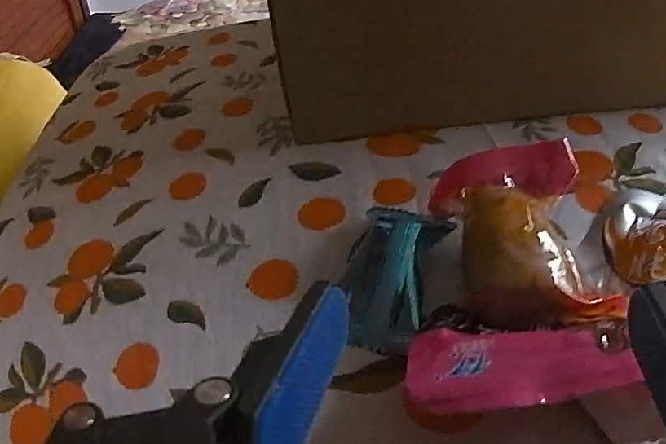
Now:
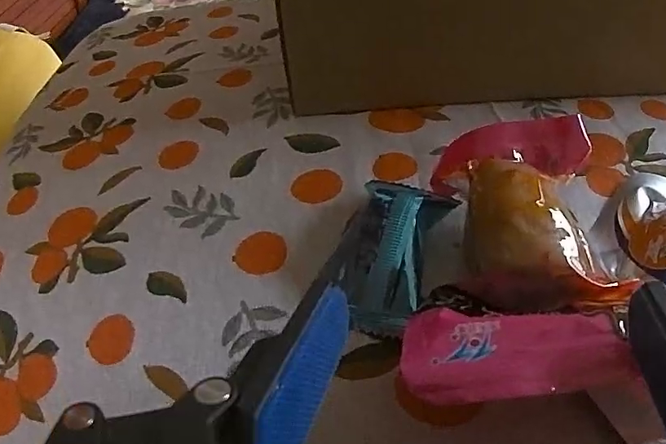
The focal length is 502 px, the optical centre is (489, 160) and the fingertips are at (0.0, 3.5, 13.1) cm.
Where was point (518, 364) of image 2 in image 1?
[513, 376]
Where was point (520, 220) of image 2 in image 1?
[510, 245]
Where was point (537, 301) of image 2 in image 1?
[528, 319]
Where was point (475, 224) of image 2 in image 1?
[470, 248]
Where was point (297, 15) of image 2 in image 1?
[294, 52]
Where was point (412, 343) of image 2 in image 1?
[415, 360]
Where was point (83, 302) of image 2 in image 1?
[107, 332]
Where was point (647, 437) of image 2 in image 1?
[633, 439]
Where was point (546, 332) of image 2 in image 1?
[538, 347]
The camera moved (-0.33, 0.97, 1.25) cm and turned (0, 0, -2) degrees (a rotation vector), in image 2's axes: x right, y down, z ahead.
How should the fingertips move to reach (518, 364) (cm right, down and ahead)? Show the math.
Match in image 1: (513, 376)
Lens distortion: too large to triangulate
Depth by eye ≈ 11.3 cm
Right of the camera ≈ 0.7 cm
Down from the camera ≈ 4.9 cm
Offset = (right, down, depth) − fingertips = (0.7, 4.9, 11.3) − (0.0, 3.5, 13.1) = (0.7, 1.4, -1.8) cm
Between the fingers? yes
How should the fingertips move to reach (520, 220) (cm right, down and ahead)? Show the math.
Match in image 1: (510, 245)
Lens distortion: small
Corrected for the turn = (510, 245) rotated by (0, 0, 2) degrees = (507, 246)
Shift in y = 246 − 220 = 26 px
Pixels from centre = 246 − 160 = 86 px
Depth = (focal length × move down − pixels from centre × move ahead) ÷ shift = (502 × 0.97 − 86 × 1.25) ÷ 26 = (486.94 − 107.5) ÷ 26 = 379.44 ÷ 26 = 14.6 cm
Right of the camera = (x − centre x) × depth ÷ focal length = (520 − 489) × 14.6 ÷ 502 = 0.9 cm
Down from the camera = (y − centre y) × depth ÷ focal length = (220 − 160) × 14.6 ÷ 502 = 1.7 cm
Offset = (right, down, depth) − fingertips = (0.9, 1.7, 14.6) − (0.0, 3.5, 13.1) = (0.9, -1.8, 1.5) cm
Between the fingers? no
